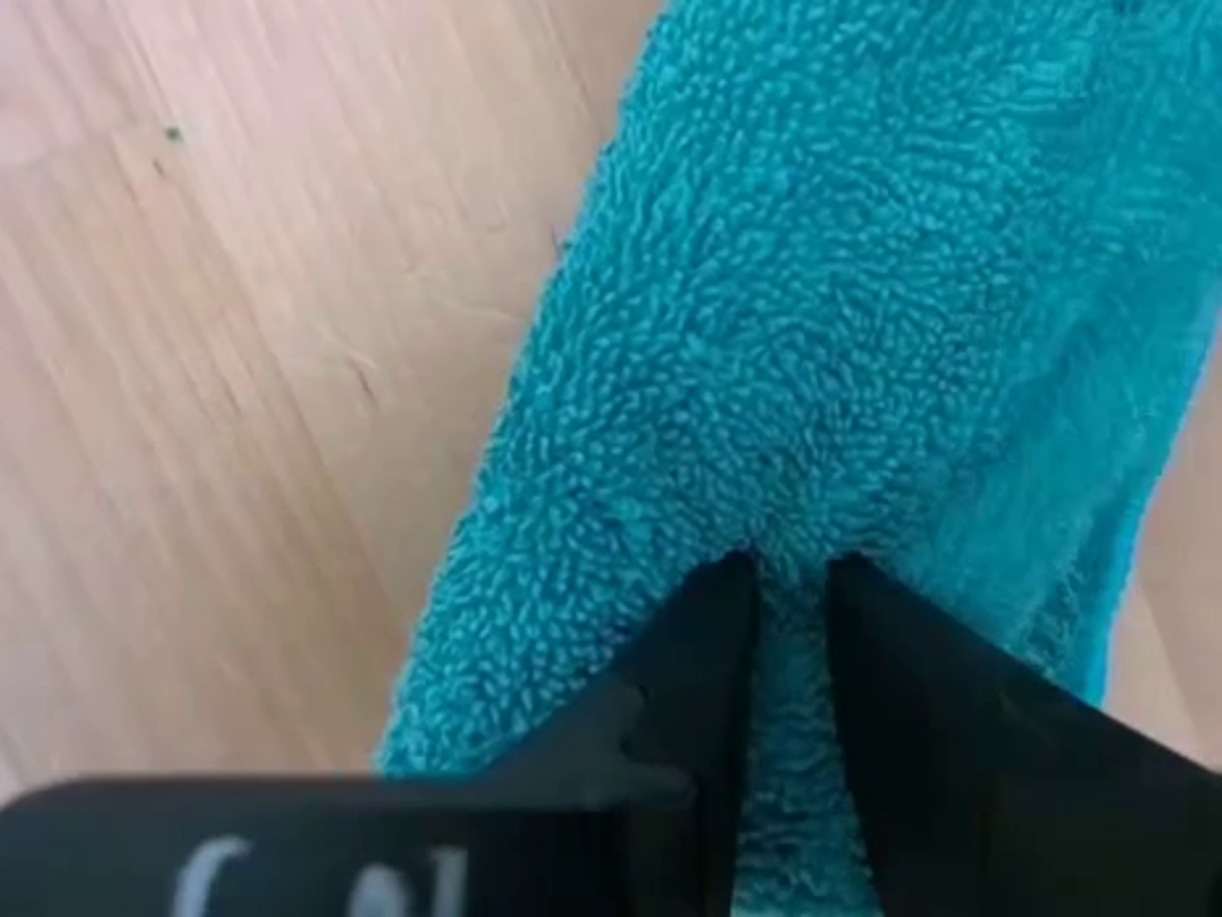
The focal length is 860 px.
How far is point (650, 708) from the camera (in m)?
0.07
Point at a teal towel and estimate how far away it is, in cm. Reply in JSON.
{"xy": [934, 313], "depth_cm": 10.1}
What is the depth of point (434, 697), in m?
0.10
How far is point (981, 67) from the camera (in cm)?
10.0
